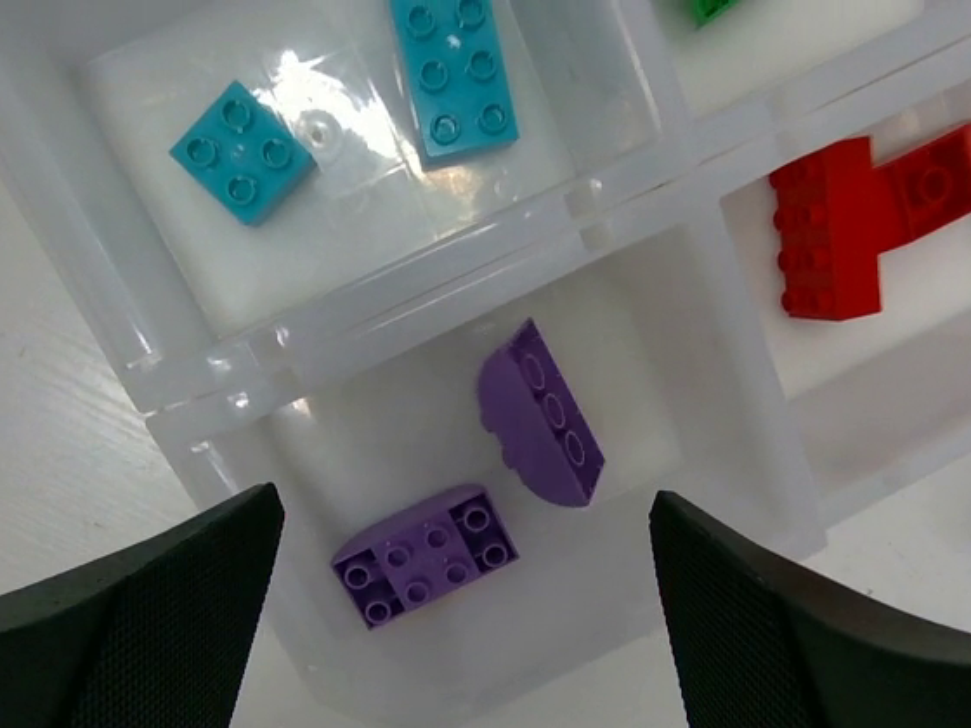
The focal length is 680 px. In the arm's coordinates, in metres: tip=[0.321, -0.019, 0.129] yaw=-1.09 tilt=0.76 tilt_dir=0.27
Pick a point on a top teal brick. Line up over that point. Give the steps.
Top teal brick: at (460, 91)
Where the gripper would land: (420, 423)
Offset right in the image: about 0.011 m
Offset up in the image: about 0.113 m
Image right, in the arm's axes = (cos(yaw), sin(yaw)) = (cos(-1.09), sin(-1.09)) = (0.462, -0.887)
Image up, in the arm's axes = (-sin(yaw), cos(yaw)) = (0.887, 0.462)
Move = offset right * image right + offset up * image up = 0.011 * (0.462, -0.887) + 0.113 * (0.887, 0.462) = (0.105, 0.042) m
Goal = tip + move = (0.321, -0.019) + (0.105, 0.042) = (0.426, 0.023) m
Length of the move = sqrt(0.105^2 + 0.042^2) = 0.113 m
Lined up already (within 0.02 m)? 0.113 >= 0.02, so no
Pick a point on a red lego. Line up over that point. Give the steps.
Red lego: at (848, 208)
Where the gripper would land: (420, 423)
Offset right in the image: about 0.151 m
Offset up in the image: about 0.080 m
Image right, in the arm's axes = (cos(yaw), sin(yaw)) = (cos(-1.09), sin(-1.09)) = (0.462, -0.887)
Image up, in the arm's axes = (-sin(yaw), cos(yaw)) = (0.887, 0.462)
Move = offset right * image right + offset up * image up = 0.151 * (0.462, -0.887) + 0.080 * (0.887, 0.462) = (0.141, -0.097) m
Goal = tip + move = (0.321, -0.019) + (0.141, -0.097) = (0.462, -0.116) m
Length of the move = sqrt(0.141^2 + (-0.097)^2) = 0.171 m
Lined up already (within 0.02 m)? 0.171 >= 0.02, so no
